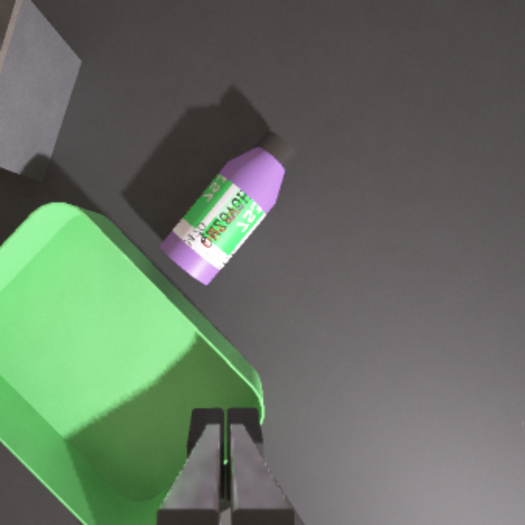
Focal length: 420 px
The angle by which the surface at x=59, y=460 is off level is 90°.
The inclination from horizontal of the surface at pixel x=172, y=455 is 0°.
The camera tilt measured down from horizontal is 88°.
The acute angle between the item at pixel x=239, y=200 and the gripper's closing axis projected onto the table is 50°.
